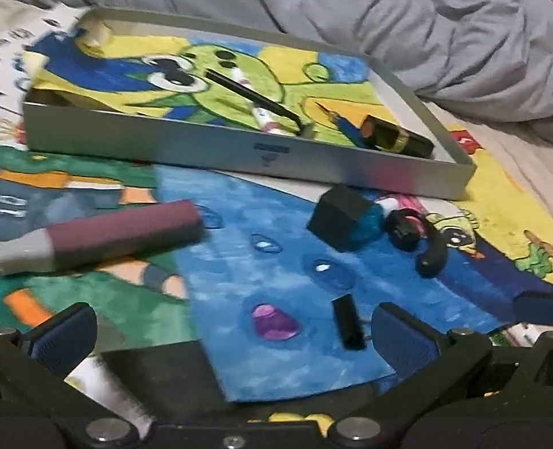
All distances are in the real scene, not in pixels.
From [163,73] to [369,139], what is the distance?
0.678 ft

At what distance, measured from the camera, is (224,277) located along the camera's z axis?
0.224 metres

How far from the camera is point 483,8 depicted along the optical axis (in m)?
0.515

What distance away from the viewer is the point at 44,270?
18.4 cm

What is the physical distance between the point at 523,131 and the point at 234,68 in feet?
1.601

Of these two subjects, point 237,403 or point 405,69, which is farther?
point 405,69

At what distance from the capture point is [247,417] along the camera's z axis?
16.5cm

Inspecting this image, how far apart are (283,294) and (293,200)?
8.6 cm

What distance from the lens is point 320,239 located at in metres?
0.270

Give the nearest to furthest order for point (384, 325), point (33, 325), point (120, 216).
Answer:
1. point (384, 325)
2. point (33, 325)
3. point (120, 216)

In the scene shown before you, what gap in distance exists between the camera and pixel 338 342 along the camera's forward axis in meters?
0.211

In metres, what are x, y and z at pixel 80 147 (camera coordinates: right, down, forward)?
(-0.129, -0.051, 0.258)

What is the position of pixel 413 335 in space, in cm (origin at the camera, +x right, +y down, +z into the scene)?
(3.9, 3.1, 11.3)

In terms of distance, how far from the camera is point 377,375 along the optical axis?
0.663 feet

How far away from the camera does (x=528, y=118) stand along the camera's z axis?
55.4cm

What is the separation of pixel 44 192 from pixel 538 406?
0.256 m

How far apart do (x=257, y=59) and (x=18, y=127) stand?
290 mm

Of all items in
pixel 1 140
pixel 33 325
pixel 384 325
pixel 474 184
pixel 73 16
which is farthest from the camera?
pixel 73 16

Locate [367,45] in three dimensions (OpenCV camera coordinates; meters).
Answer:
(0.121, -0.227, 0.508)

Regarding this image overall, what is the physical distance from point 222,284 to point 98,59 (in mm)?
290

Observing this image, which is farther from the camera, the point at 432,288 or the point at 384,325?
the point at 432,288

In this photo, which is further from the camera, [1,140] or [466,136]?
[466,136]

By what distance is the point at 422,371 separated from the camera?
0.080 meters
